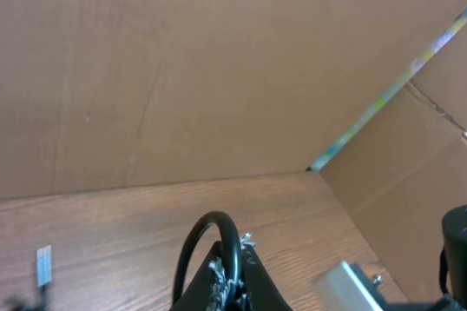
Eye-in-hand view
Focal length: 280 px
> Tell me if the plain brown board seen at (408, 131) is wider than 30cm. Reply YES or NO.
NO
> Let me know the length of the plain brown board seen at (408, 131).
approx. 42.8cm
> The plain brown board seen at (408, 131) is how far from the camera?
approx. 84.2cm
